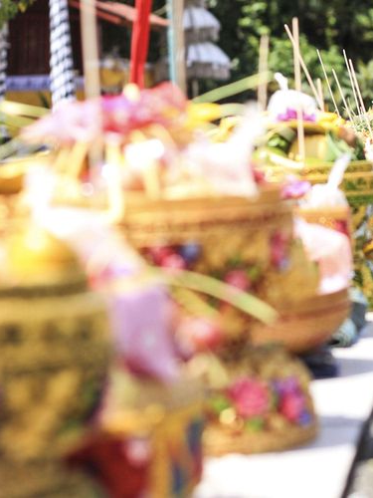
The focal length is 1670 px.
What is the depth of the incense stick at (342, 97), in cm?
292.8
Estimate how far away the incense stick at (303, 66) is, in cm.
244.4
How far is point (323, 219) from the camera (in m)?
2.189
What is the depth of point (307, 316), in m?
2.021
